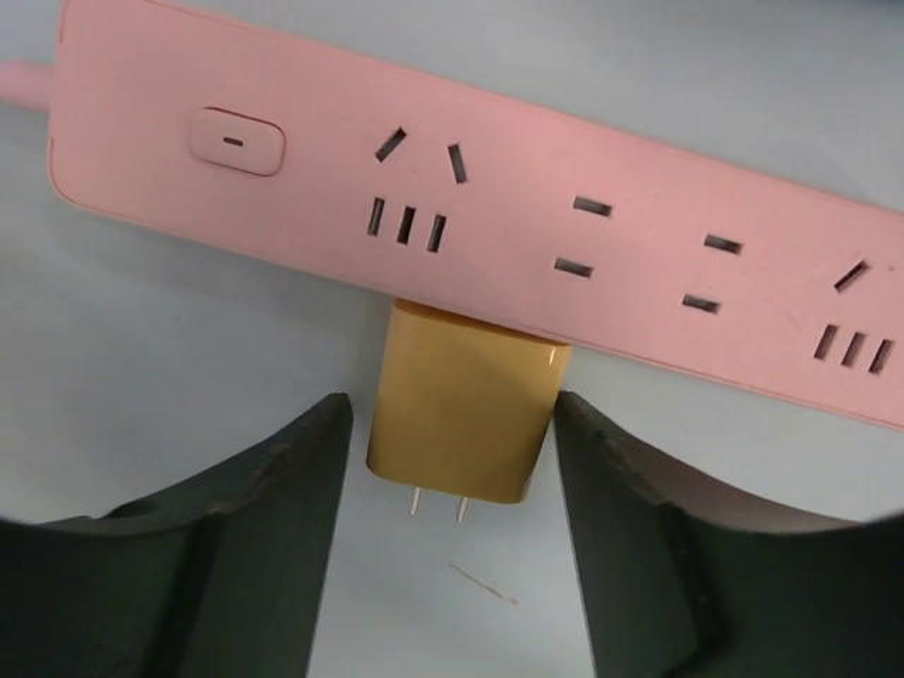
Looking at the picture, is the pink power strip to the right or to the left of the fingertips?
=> right
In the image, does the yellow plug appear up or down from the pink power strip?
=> down
